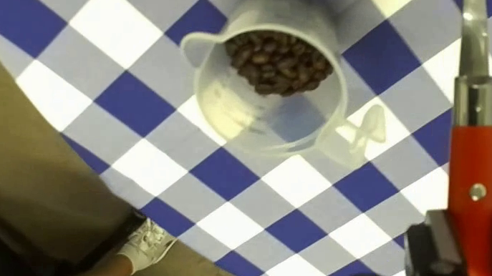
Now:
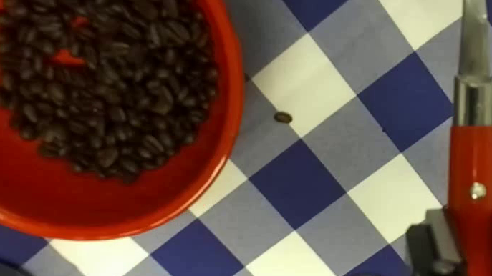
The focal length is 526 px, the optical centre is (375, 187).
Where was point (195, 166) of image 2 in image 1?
out of view
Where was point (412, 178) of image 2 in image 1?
out of view
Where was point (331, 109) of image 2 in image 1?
out of view
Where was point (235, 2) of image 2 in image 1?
out of view
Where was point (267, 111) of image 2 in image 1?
out of view
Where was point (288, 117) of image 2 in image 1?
out of view
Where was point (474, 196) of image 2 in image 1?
moved
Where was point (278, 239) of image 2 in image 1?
out of view
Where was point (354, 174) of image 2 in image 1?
out of view
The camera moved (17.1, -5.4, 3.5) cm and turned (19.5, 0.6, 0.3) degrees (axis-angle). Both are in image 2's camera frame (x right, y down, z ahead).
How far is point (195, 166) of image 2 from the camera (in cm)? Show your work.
Match in image 1: out of view, so can't triangulate
Estimated depth ≈ 27.4 cm
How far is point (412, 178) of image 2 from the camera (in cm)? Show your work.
Match in image 1: out of view, so can't triangulate
Estimated depth ≈ 31.3 cm
